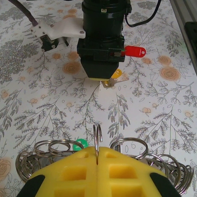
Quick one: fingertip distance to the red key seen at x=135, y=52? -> 12.4 inches
